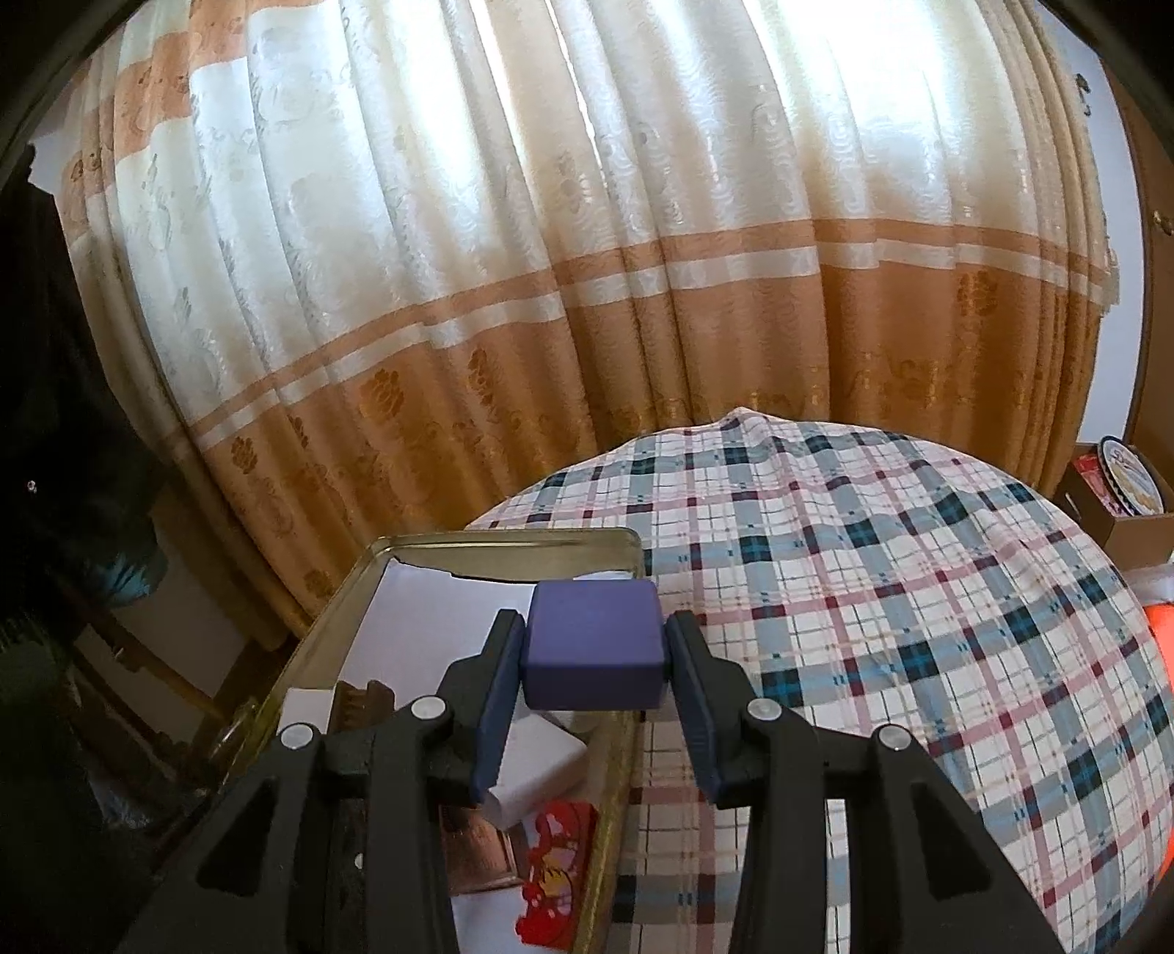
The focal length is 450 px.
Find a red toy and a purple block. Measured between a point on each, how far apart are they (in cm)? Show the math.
Red toy: at (552, 892), depth ≈ 11.6 cm
Purple block: at (593, 650), depth ≈ 11.0 cm
Offset across the image ≈ 10.2 cm
Depth offset = 11.6 − 11.0 = 0.6 cm
Straight-line distance = √(offset across the image² + depth offset²) = √(10.2² + 0.6²) = 10.2 cm
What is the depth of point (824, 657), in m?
0.213
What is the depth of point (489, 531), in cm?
29.1
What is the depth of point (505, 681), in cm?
9.2
